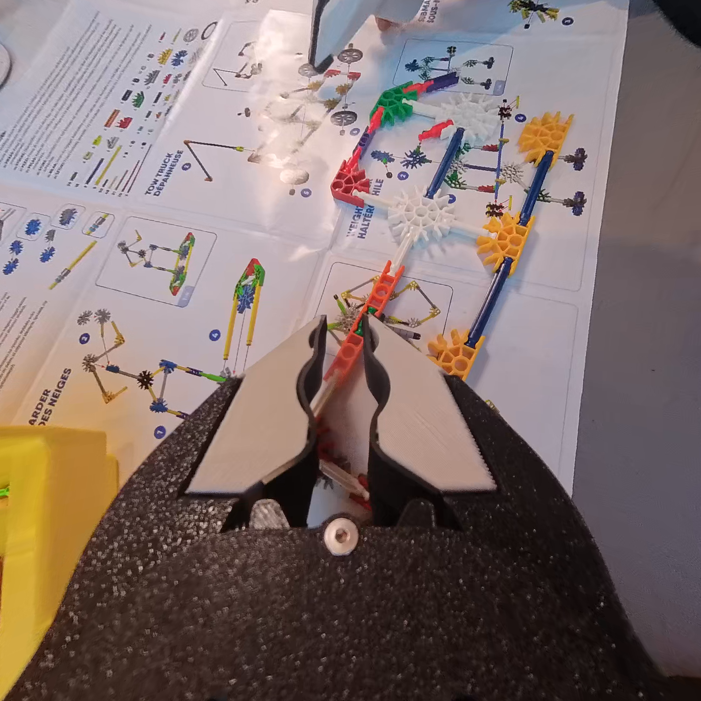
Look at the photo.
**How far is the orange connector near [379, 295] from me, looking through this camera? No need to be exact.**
16 cm.

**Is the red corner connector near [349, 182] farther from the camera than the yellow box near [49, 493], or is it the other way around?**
The red corner connector.

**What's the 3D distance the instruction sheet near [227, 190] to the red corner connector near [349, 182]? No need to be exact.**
8 cm.

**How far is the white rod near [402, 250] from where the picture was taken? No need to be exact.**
17 cm.

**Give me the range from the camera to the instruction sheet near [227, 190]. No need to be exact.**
19 cm.

